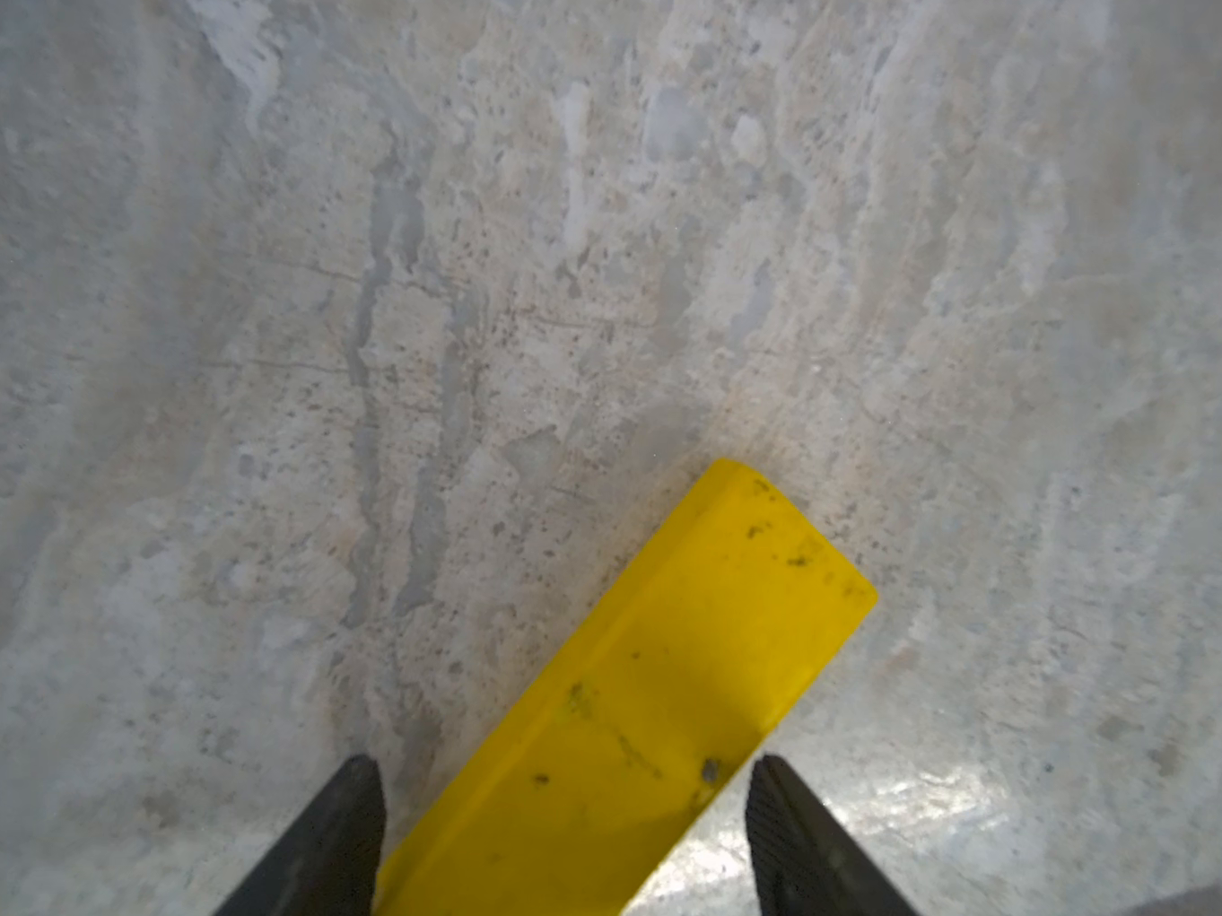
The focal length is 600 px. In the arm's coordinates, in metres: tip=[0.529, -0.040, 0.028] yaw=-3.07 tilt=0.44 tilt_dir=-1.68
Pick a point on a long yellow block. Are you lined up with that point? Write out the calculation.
Long yellow block: pixel (660, 693)
Going straight down, the gripper lands at: (571, 778)
Error right in the image ≈ 0.013 m
Error up in the image ≈ 0.016 m
Image right, in the arm's axes = (cos(yaw), sin(yaw)) = (cos(-3.07), sin(-3.07)) = (-0.997, -0.072)
Image up, in the arm's axes = (-sin(yaw), cos(yaw)) = (0.072, -0.997)
Move = error right · image right + error up · image up = 0.013 · (-0.997, -0.072) + 0.016 · (0.072, -0.997) = (-0.012, -0.017) m
New position = tip + move = (0.529, -0.040) + (-0.012, -0.017) = (0.517, -0.057) m
Distance to move = √((-0.012)² + (-0.017)²) = 0.021 m
Lined up (within 0.02 m)? 0.021 ≥ 0.02, so no
